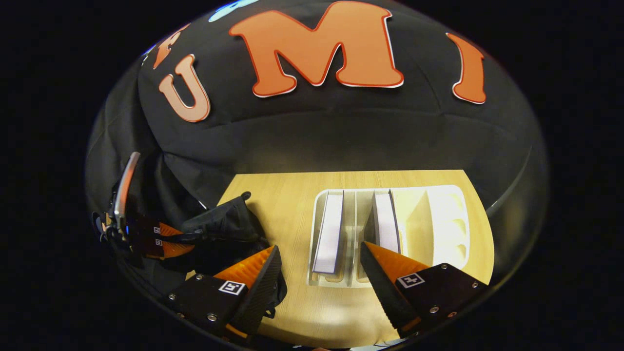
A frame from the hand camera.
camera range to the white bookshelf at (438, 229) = 23.5 cm.
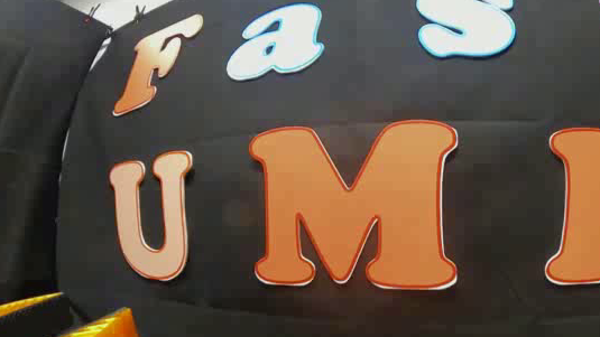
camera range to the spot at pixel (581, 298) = 43.5 cm.
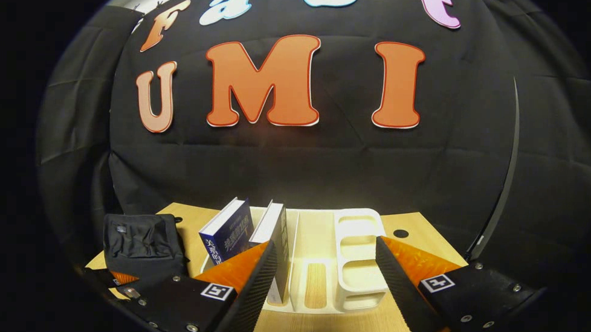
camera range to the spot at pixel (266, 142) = 58.9 cm.
